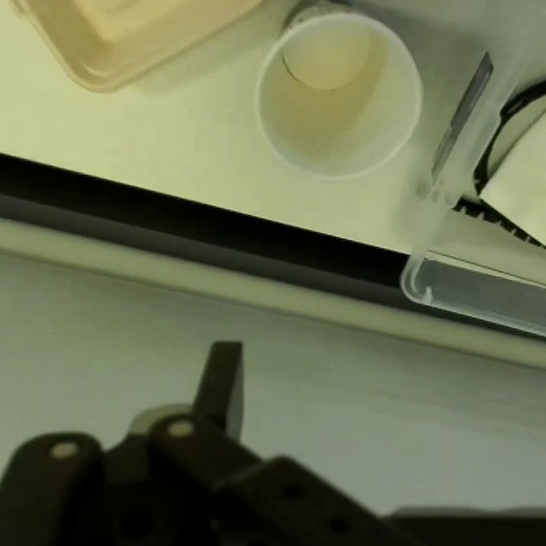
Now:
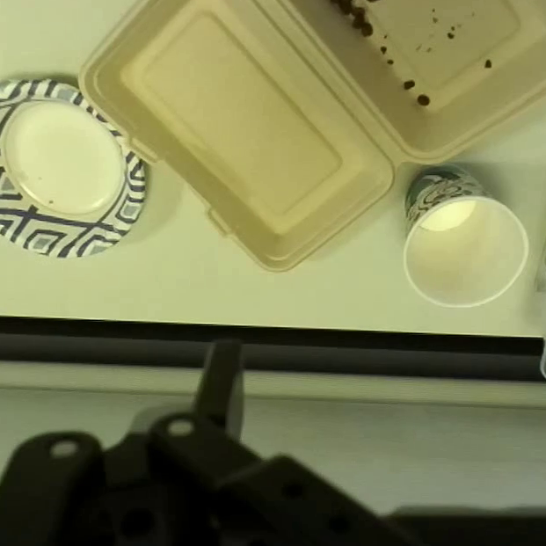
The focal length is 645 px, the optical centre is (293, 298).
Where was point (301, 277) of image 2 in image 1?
[130, 112]
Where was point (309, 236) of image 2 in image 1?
[145, 50]
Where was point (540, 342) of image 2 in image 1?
[405, 254]
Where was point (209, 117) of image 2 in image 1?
out of view
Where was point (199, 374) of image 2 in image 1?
out of view
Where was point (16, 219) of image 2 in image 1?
out of view
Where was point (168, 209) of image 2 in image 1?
out of view
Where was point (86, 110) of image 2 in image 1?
out of view
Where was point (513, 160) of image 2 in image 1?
[425, 14]
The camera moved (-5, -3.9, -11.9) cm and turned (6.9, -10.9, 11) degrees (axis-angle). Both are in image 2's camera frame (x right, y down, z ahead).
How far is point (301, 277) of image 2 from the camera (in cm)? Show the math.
Match in image 1: (130, 112)
Lens distortion: small
With the camera's turn undone = (130, 112) rotated by (-6.9, 10.9, -11) degrees = (235, 219)
Parallax in x = 235 - 301 = -66 px
Pixels from centre = 235 - 293 = -58 px
Depth = (focal length * move right - pixels from centre * move ahead) / parallax = (645 * (-5) - (-58) * (-11.9)) / (-66) = (-3225 - 690.2) / (-66) = -3915.2 / (-66) = 59.3 cm
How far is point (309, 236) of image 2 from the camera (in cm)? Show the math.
Match in image 1: (145, 50)
Lens distortion: small
With the camera's turn undone = (145, 50) rotated by (-6.9, 10.9, -11) degrees = (238, 160)
Parallax in y = 160 - 236 = -76 px
Pixels from centre = 160 - 298 = -138 px
Depth = (focal length * move down - pixels from centre * move ahead) / parallax = (645 * (-3.9) - (-138) * (-11.9)) / (-76) = (-2515.5 - 1642.2) / (-76) = -4157.7 / (-76) = 54.7 cm
